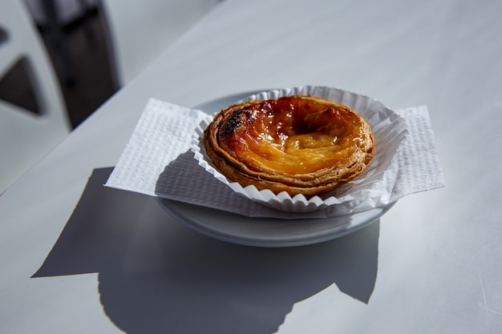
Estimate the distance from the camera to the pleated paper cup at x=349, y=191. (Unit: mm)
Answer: It's about 374 mm away.
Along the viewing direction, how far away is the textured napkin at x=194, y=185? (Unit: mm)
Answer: I'd estimate 377 mm.
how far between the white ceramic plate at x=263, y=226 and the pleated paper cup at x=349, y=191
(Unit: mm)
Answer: It comes to 48 mm.
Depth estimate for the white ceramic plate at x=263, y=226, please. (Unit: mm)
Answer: It's 353 mm away.
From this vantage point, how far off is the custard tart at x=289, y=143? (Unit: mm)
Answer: It's roughly 393 mm from the lens.
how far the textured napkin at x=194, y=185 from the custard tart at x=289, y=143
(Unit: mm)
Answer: About 53 mm apart.
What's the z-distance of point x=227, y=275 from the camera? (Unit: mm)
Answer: 352 mm from the camera.
